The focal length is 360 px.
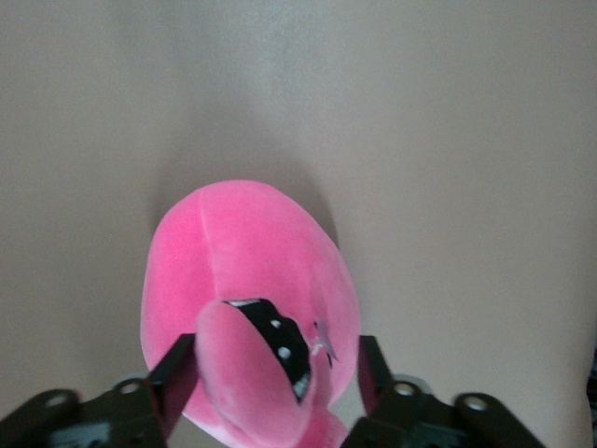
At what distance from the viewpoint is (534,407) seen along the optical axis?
378mm

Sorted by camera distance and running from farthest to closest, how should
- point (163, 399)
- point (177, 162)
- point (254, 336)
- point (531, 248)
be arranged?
1. point (531, 248)
2. point (177, 162)
3. point (254, 336)
4. point (163, 399)

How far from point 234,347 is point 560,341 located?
36.2cm

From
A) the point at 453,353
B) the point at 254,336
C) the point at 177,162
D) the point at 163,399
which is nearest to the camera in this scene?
the point at 163,399

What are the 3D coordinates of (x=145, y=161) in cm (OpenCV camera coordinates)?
(-12.4, -5.4, 28.8)

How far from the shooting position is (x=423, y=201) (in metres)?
0.297

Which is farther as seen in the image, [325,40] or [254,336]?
[325,40]

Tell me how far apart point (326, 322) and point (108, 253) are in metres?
0.217

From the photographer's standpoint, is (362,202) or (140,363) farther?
(140,363)

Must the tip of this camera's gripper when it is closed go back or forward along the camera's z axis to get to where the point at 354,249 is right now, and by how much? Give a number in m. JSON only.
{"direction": "forward", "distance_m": 0.144}

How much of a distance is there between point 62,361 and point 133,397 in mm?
292

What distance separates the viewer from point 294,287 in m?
0.177

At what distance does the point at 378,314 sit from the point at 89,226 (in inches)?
10.28

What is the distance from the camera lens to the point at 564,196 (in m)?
0.298

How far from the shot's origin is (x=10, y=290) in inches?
12.32

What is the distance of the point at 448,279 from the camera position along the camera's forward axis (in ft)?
1.049

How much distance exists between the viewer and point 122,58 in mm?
270

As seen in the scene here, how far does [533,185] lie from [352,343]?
209 mm

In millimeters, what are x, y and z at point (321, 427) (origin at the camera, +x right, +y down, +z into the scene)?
(8, 83, 151)

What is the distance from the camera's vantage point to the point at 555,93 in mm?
274

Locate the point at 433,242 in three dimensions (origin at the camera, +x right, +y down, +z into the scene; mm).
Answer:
(113, 12, 308)

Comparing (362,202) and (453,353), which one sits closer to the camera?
(362,202)

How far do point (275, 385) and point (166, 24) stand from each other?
10.35 inches

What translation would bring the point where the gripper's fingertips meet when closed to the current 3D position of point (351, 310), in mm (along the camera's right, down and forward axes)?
(40, -13, 50)

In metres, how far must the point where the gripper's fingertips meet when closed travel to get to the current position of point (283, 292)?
0.033

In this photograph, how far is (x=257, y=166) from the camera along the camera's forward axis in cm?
29.1

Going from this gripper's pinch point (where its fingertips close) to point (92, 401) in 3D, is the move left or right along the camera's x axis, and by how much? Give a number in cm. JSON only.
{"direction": "left", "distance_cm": 5.6}
